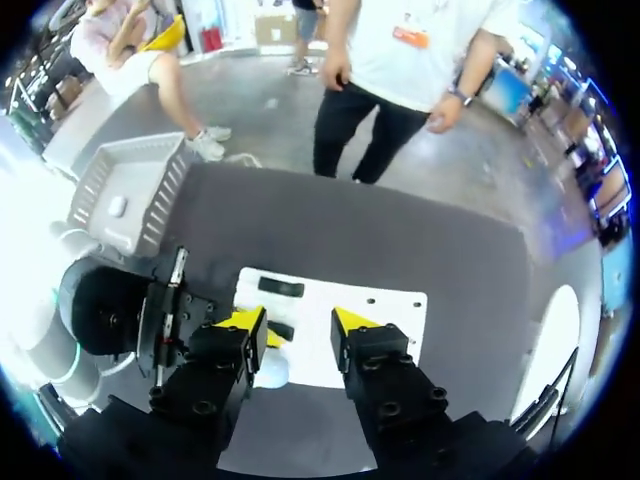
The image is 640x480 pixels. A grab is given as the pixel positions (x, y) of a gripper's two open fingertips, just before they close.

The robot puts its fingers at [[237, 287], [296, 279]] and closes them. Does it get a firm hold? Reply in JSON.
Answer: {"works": false, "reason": "finger_hits_object"}

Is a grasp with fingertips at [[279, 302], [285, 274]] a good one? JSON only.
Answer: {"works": true}

